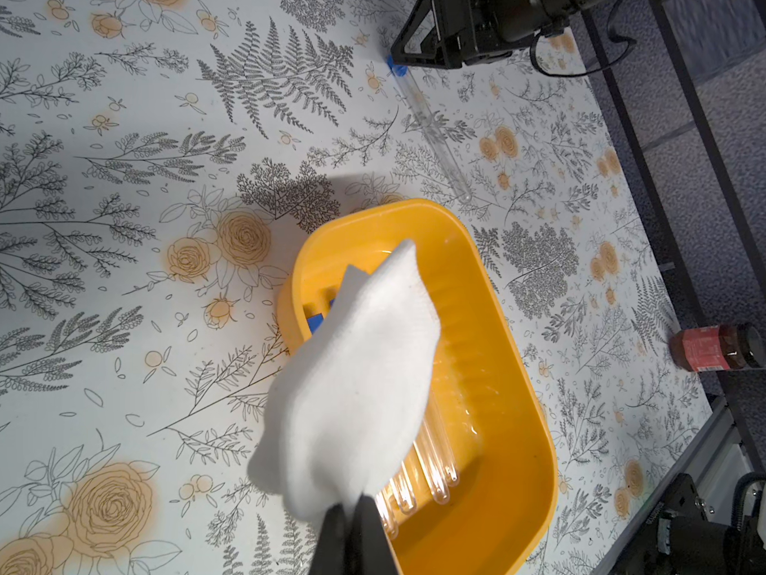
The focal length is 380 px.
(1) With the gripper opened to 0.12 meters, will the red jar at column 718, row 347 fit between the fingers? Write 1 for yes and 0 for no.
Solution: 1
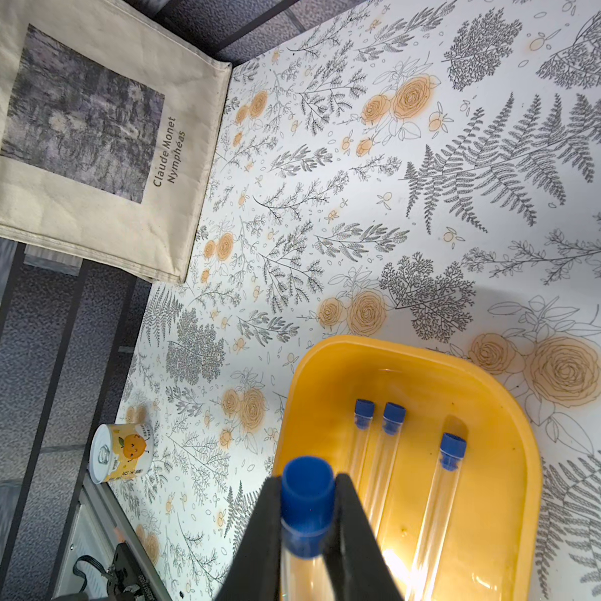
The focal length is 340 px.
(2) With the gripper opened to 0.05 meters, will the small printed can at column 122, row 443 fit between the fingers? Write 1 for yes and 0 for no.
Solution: 0
